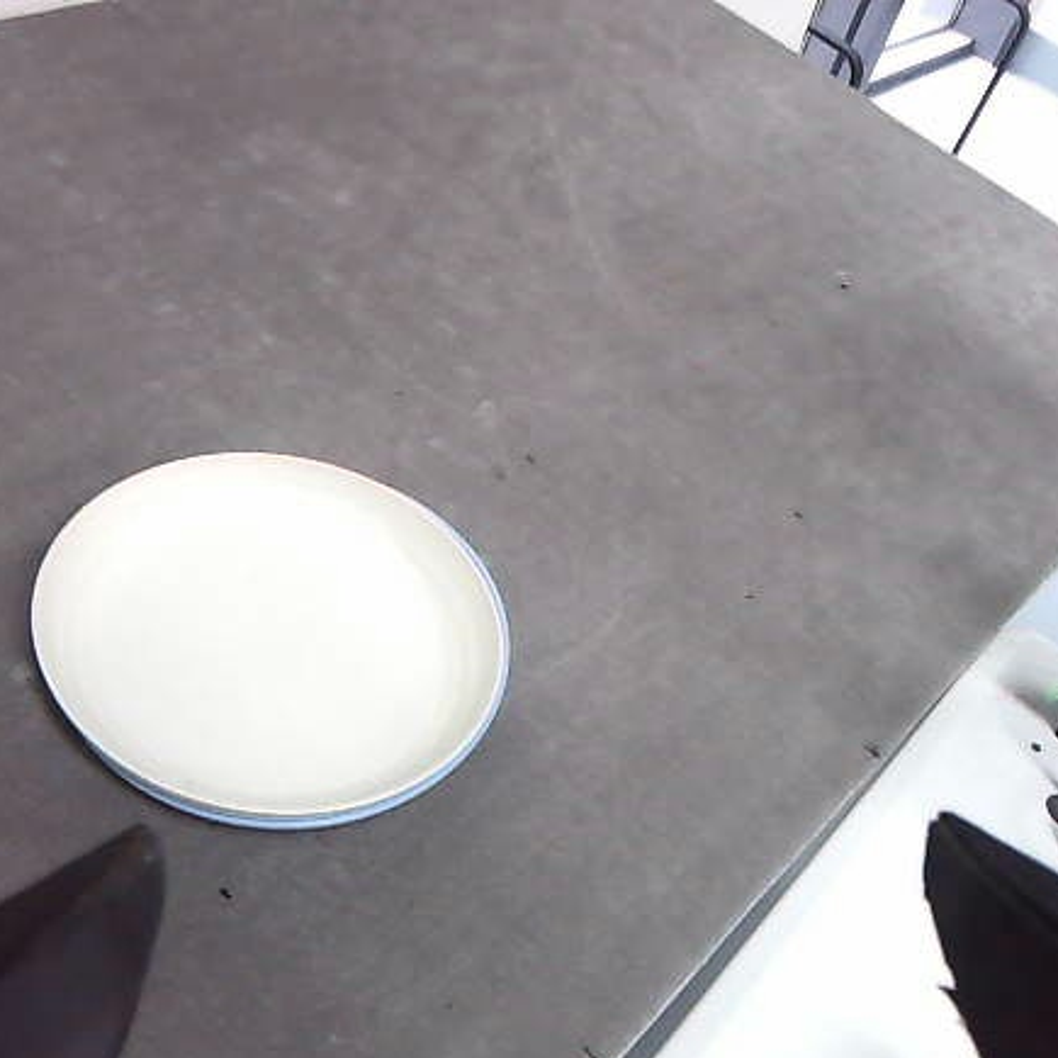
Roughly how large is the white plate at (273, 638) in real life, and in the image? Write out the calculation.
Physical span ≈ 21.0 cm
Opposite edges: (35, 640), (507, 640)
Span in pixels = 507 − 35 = 472 px
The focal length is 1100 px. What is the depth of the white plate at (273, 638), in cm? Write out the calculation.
Distance = focal length × physical span / span in pixels = 1100 × 21.0 / 472 = 48.9 cm
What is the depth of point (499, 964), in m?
0.451
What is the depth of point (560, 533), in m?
0.609
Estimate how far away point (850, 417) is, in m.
0.741
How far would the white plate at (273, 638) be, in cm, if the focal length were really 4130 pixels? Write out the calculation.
Distance = focal length × physical span / span in pixels = 4130 × 21.0 / 472 = 183.8 cm
